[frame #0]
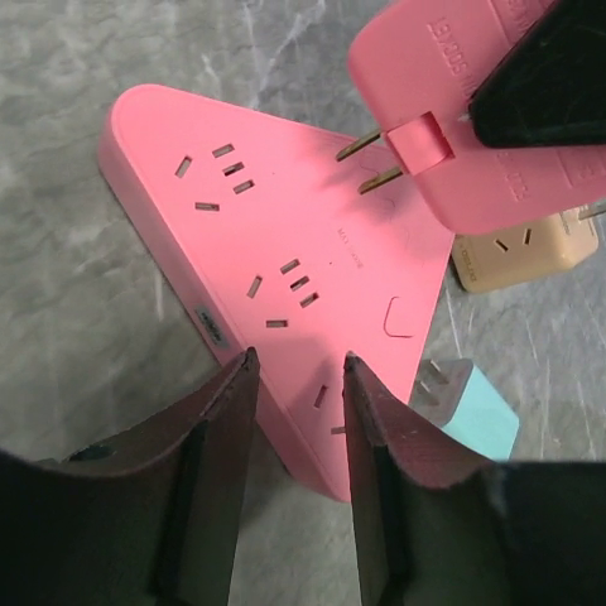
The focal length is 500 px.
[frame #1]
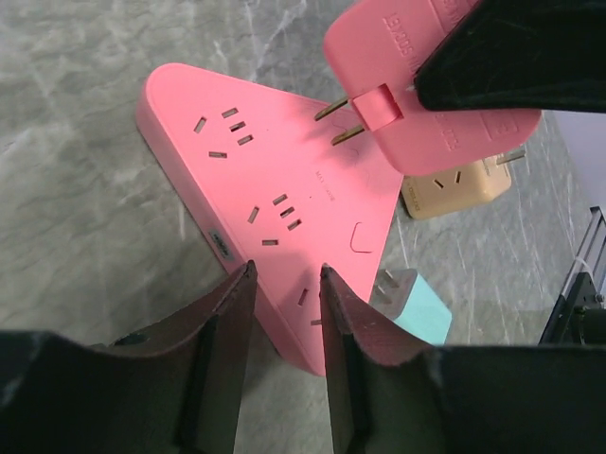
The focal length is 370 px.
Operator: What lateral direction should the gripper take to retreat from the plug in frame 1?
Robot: Left
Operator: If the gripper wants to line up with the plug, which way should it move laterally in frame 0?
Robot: Right
